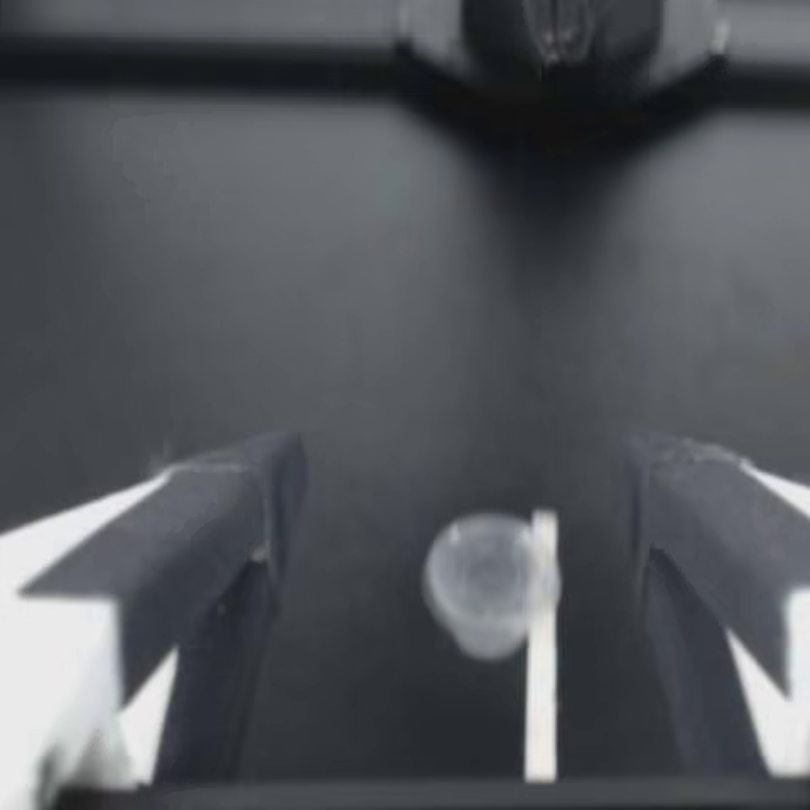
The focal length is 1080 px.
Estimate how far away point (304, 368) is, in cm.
48.3
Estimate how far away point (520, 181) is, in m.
0.58
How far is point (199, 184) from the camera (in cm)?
58.4
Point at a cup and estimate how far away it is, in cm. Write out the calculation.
Location: (488, 583)
Opposite edges: (447, 529), (528, 628)
Size in the image = sqrt((528 - 447)^2 + (628 - 529)^2) = 128 px
Physical size: about 4.5 cm
Depth = focal length * physical size / size in the image = 1080 * 4.5 / 128 = 38.0 cm
